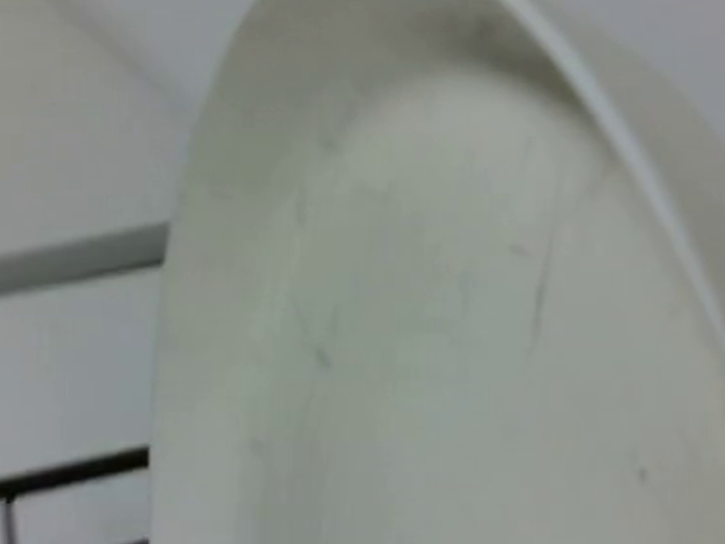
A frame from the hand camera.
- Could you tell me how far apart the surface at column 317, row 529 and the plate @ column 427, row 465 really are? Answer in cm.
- 4.1 centimeters.
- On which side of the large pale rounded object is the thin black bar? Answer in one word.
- Left
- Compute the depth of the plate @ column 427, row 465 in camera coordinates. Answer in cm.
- 19.2 centimeters.
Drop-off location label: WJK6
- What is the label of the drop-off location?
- The drop-off location label is WJK6.
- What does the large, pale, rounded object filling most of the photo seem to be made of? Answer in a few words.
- Hard, smooth plastic
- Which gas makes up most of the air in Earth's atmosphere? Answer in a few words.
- Nitrogen gas
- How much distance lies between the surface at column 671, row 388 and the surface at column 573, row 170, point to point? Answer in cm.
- 3.4 centimeters.
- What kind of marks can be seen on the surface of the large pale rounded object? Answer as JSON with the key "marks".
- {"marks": "scratches and scuffs"}
